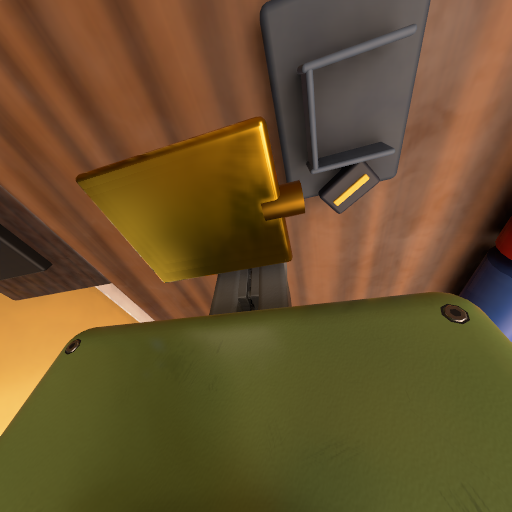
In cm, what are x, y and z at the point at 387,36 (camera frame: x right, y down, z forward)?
(6.5, -10.9, 9.7)

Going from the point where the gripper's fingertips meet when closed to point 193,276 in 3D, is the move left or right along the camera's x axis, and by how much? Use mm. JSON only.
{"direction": "left", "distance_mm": 27}

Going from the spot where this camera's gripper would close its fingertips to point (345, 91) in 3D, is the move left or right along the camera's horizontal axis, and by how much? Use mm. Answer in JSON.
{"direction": "right", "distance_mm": 56}

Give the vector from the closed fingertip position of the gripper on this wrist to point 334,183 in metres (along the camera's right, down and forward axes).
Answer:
(0.061, -0.019, 0.016)

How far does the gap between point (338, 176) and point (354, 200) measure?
25mm

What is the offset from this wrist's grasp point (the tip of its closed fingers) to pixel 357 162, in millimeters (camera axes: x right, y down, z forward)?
(68, -26, -5)

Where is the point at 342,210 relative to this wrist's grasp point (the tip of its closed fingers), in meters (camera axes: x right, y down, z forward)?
(0.073, -0.001, 0.030)

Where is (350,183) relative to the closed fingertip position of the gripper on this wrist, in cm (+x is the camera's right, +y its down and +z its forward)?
(7.3, -1.9, 1.4)

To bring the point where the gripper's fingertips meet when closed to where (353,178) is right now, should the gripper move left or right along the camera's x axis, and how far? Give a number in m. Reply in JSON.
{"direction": "right", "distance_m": 0.074}

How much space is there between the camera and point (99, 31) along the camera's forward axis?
126 mm

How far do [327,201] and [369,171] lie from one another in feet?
0.117

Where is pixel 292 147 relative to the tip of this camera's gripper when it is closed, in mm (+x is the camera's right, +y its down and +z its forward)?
(26, -45, 9)

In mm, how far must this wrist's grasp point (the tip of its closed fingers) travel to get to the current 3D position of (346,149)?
80

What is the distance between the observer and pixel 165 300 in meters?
0.319

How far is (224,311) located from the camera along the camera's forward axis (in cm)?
6.7

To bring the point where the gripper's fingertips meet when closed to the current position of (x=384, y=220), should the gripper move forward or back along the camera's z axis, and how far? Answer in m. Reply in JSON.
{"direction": "forward", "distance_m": 0.069}

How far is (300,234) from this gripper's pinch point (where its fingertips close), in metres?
0.098

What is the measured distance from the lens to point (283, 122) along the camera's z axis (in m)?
0.140

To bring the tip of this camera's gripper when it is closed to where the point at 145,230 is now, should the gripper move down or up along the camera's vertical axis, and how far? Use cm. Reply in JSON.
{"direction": "down", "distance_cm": 3.0}

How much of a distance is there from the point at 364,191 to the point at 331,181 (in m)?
0.028
